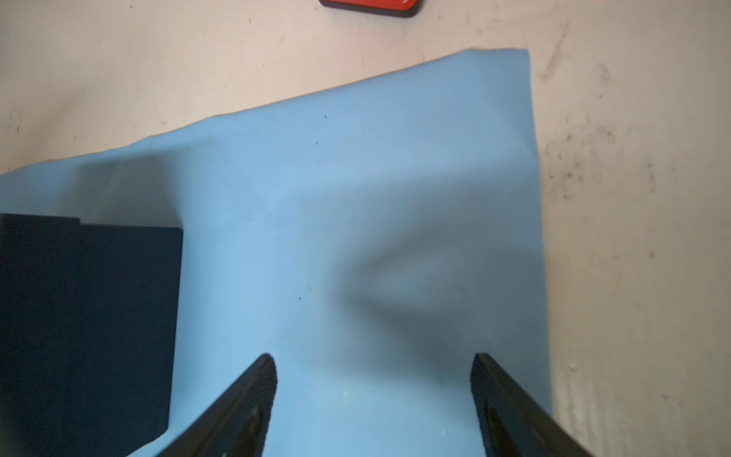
Q1. How far would my fingertips travel in a straight line to get to the paper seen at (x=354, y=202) (centimetres)? Digits only.
A1. 7

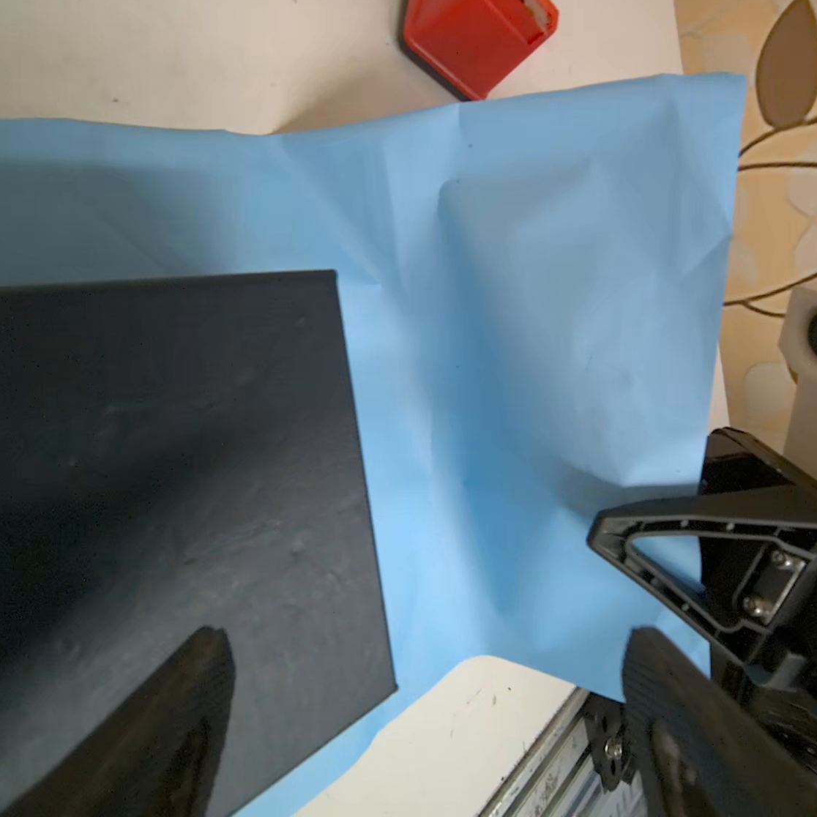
Q2. How far would my fingertips travel in a straight line to get to the red tape dispenser (centimetres)? Digits only.
A2. 26

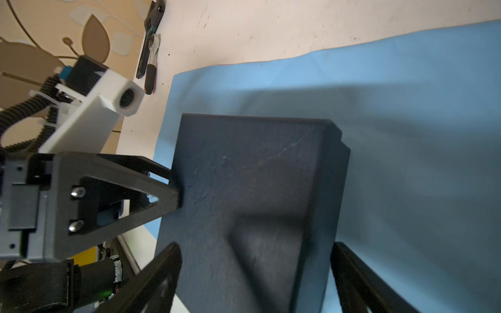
Q3. How far would my fingertips travel in a straight line to get to the white printed mount (centimetres)? Digits only.
A3. 18

